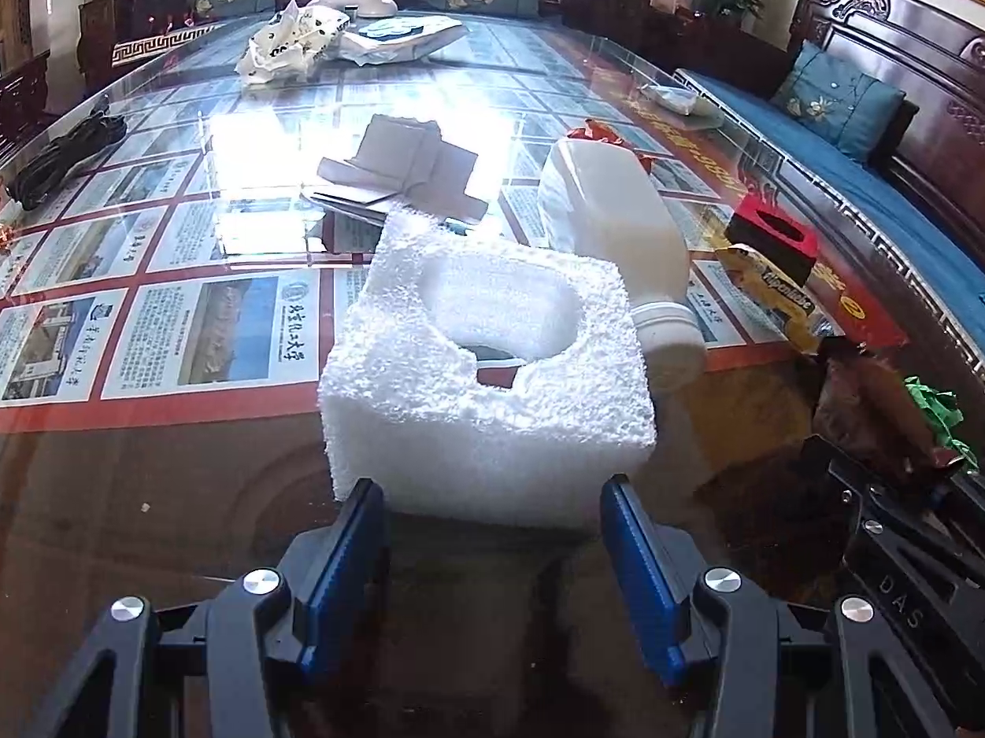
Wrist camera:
(1) If the white foam block at [528, 454] and the white plastic bottle at [602, 209] were slid sideways until both sat on one line of sight from the camera, which would be hidden behind the other, the white plastic bottle at [602, 209] or the white foam block at [528, 454]?
A) the white foam block
B) the white plastic bottle
Solution: B
(2) Suppose someone insists the white foam block at [528, 454] is not farther from the camera than the white plastic bottle at [602, 209]. Are they wrong or right?
A) wrong
B) right
Solution: B
